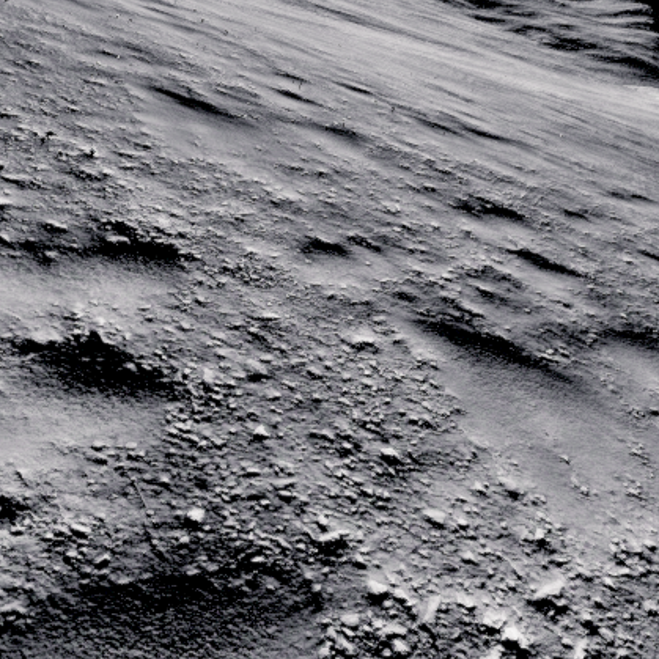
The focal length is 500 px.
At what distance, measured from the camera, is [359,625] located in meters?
1.67

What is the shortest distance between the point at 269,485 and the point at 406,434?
2.61 ft

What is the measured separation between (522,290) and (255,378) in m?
2.71

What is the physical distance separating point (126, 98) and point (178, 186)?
1.79 metres

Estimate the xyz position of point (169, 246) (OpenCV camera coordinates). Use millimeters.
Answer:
(-1015, -512, 3239)

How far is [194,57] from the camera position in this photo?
7.11 m

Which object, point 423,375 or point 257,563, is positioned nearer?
point 257,563

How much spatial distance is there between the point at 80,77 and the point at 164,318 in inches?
147

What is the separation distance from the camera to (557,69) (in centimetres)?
6438

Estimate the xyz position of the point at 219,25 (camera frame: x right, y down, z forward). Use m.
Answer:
(-2.03, -5.52, 9.82)

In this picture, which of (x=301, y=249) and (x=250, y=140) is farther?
(x=250, y=140)

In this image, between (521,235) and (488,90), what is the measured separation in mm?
9998

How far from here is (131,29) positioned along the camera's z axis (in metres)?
7.29

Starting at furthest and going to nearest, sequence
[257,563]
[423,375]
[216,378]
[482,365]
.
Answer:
[482,365]
[423,375]
[216,378]
[257,563]

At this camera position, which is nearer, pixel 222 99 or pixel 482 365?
pixel 482 365

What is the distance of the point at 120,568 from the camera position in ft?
5.27

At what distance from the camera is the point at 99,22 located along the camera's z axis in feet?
23.1

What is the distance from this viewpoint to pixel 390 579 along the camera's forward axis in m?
1.84

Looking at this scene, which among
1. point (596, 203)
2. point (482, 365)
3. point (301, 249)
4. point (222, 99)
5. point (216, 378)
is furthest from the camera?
point (596, 203)

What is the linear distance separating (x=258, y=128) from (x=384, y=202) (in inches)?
66.0

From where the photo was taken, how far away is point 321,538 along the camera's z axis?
1.90 meters

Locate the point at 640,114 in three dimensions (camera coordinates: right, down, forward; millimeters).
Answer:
(12849, -8770, 21786)

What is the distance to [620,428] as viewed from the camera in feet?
10.1
